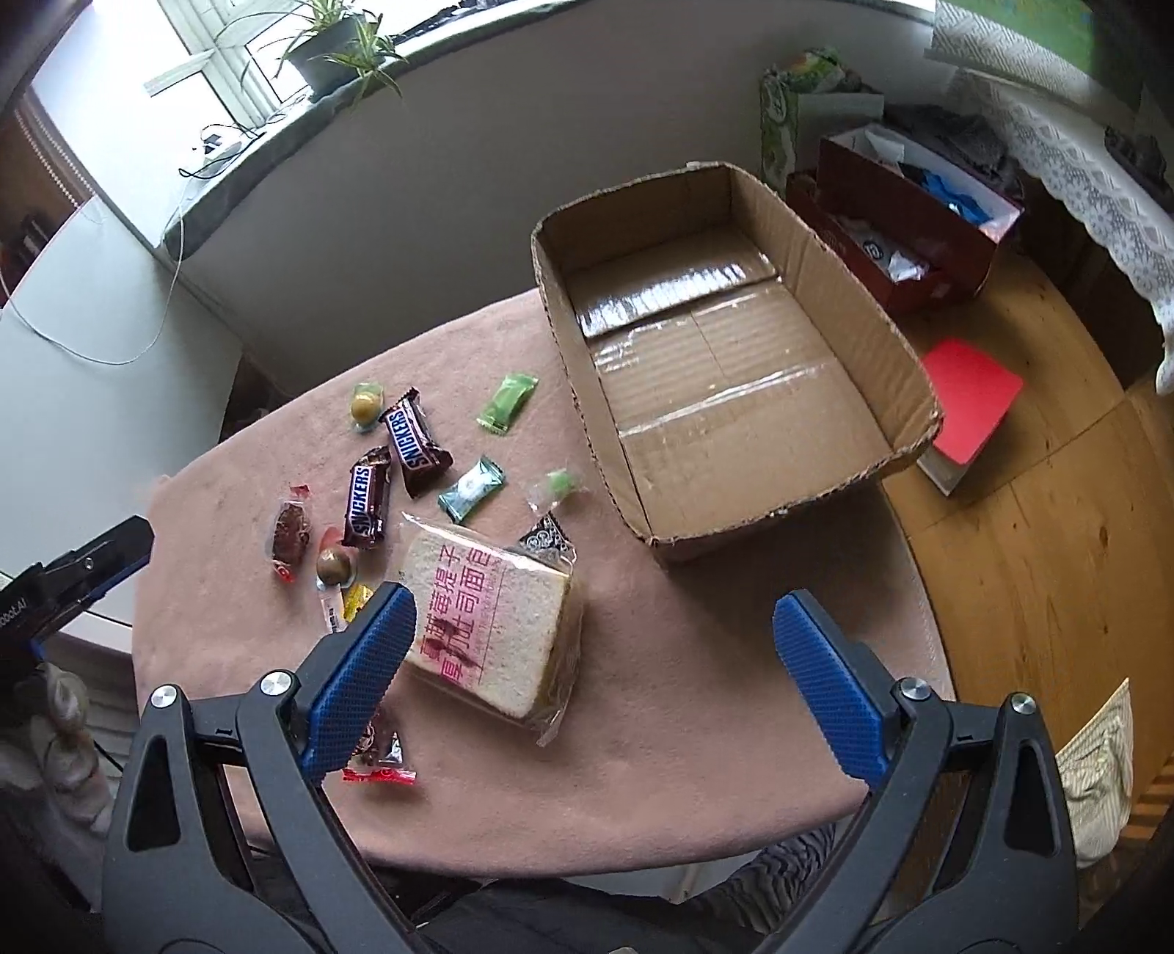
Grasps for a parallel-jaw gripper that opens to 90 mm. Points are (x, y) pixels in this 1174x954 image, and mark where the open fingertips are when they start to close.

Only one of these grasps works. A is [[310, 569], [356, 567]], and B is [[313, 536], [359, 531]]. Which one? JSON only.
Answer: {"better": "A", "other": "misses"}

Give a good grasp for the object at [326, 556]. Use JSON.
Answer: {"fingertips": [[314, 566], [351, 563]]}

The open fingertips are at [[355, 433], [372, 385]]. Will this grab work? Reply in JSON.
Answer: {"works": true}

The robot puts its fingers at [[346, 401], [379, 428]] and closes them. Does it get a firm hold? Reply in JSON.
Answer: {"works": false, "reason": "blocked"}

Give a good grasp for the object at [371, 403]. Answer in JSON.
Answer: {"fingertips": [[339, 423], [395, 390]]}

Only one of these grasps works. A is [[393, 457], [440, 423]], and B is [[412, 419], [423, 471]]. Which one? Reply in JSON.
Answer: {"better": "A", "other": "too_narrow"}

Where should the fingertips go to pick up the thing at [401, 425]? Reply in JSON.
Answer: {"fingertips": [[392, 460], [442, 422]]}

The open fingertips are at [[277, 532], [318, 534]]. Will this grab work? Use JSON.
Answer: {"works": true}

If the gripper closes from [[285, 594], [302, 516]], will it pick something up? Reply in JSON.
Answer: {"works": false, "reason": "finger_hits_object"}

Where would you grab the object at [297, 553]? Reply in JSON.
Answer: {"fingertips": [[269, 569], [318, 538]]}

